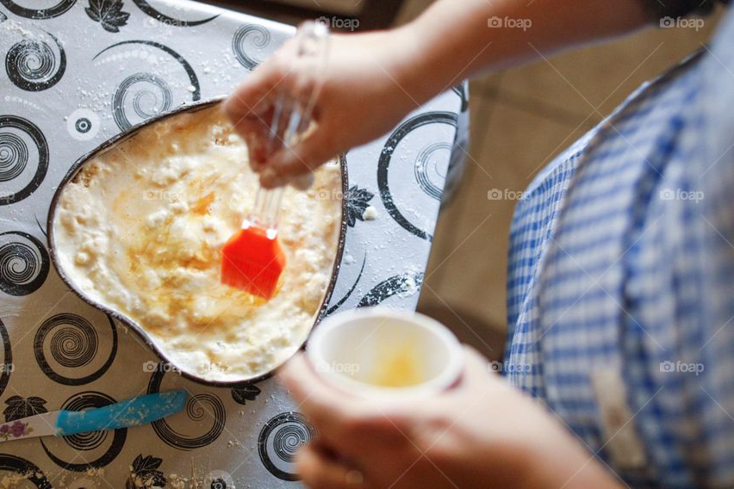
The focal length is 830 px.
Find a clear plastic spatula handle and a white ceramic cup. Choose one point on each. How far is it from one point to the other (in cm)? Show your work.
Clear plastic spatula handle: pixel (291, 120), depth: about 55.9 cm
White ceramic cup: pixel (385, 353), depth: about 51.2 cm
Offset in the image plane: about 16.0 cm
Depth offset = 55.9 - 51.2 = 4.7 cm
Distance = sqrt(offset in the image plane^2 + depth offset^2) = sqrt(16.0^2 + 4.7^2) = 16.7 cm
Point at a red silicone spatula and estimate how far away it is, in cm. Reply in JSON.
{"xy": [259, 225], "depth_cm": 62.3}
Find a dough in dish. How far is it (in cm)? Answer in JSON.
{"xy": [179, 241], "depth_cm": 63.4}
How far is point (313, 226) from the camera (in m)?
0.646
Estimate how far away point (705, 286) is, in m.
0.434
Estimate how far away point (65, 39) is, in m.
0.706
